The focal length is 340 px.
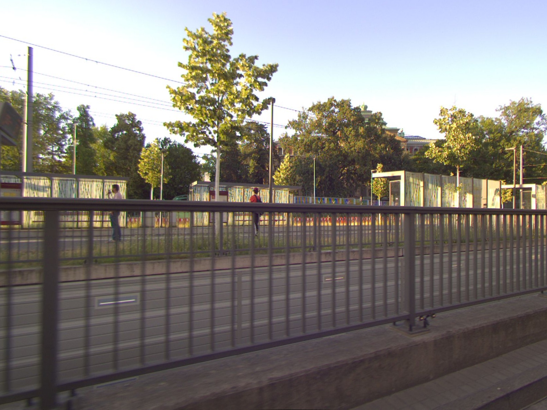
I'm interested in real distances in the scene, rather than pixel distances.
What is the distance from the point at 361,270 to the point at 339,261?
0.83 meters

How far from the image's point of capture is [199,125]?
908cm

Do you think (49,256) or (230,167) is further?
(230,167)

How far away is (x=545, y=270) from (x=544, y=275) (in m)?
0.07

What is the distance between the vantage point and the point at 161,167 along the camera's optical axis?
21544 mm

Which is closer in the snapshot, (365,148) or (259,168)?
(365,148)

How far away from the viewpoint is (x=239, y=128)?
8.81m

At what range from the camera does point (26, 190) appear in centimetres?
1881

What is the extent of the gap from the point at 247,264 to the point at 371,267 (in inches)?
142

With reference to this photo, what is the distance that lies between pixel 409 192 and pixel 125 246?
11549mm

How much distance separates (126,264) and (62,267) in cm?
101

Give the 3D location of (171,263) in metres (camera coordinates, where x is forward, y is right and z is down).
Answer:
(6.92, -2.05, 1.14)

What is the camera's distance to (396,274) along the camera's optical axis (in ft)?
31.5

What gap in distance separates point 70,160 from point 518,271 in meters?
64.0

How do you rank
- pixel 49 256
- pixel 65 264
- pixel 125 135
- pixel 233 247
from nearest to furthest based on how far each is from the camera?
pixel 65 264 → pixel 49 256 → pixel 233 247 → pixel 125 135

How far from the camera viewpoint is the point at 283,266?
26.2ft

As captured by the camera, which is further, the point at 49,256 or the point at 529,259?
the point at 49,256

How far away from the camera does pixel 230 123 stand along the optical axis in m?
8.71

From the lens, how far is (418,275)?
9.97m

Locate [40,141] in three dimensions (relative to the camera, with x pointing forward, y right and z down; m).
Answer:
(59.09, -38.81, -10.21)

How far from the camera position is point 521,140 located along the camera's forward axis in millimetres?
61828

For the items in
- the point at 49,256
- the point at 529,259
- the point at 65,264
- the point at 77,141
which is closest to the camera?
the point at 529,259

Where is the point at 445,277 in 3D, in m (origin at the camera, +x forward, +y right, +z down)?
(10.68, 5.67, 2.29)
